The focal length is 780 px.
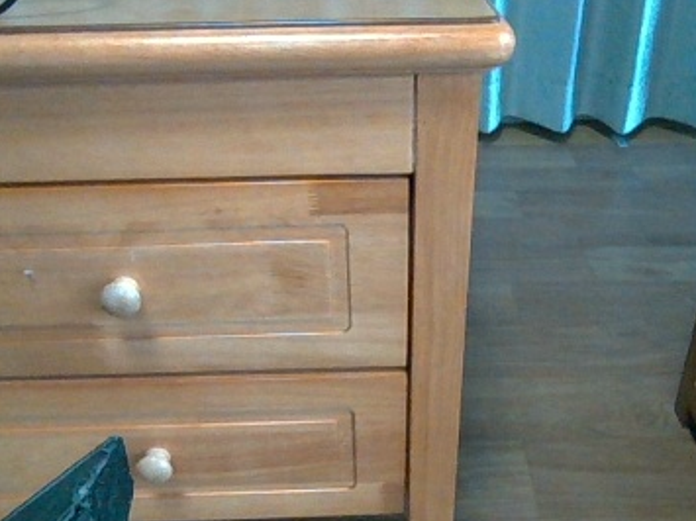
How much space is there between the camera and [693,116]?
5.101 ft

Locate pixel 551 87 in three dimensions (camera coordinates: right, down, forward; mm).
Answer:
(407, -345, 1549)

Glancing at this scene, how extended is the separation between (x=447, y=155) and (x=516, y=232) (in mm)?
812

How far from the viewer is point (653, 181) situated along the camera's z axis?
1.396 meters

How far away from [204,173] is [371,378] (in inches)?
7.40

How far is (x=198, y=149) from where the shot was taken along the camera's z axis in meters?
0.460

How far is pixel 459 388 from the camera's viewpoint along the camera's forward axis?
0.553 m

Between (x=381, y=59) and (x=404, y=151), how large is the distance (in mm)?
60

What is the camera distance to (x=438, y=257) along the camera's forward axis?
1.630 feet

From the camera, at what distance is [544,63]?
153.2 cm

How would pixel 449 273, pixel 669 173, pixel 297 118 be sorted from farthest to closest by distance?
pixel 669 173 → pixel 449 273 → pixel 297 118

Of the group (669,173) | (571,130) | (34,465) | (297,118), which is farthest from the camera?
(571,130)

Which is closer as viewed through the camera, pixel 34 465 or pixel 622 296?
pixel 34 465

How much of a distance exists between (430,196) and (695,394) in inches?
19.76

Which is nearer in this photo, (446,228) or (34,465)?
(446,228)

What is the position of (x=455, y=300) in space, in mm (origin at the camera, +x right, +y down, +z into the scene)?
(71, 27, 513)

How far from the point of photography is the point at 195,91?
441 mm

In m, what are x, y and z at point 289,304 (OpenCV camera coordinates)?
(-0.038, 0.029, 0.517)

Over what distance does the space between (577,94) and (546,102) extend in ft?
0.243

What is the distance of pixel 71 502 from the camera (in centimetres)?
8.3

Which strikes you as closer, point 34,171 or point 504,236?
point 34,171

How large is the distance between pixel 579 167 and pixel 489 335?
0.585m

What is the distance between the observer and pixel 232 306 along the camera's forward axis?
518mm
